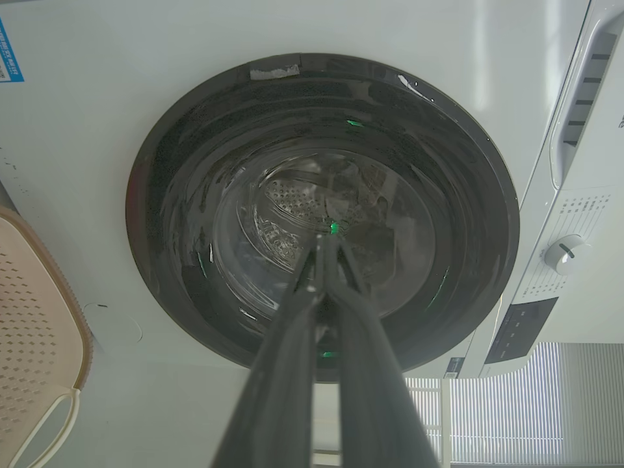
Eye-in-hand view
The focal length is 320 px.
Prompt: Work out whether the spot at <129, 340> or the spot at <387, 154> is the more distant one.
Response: the spot at <129, 340>

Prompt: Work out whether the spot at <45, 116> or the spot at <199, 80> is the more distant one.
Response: the spot at <45, 116>

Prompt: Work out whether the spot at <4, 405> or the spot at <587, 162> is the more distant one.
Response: the spot at <4, 405>

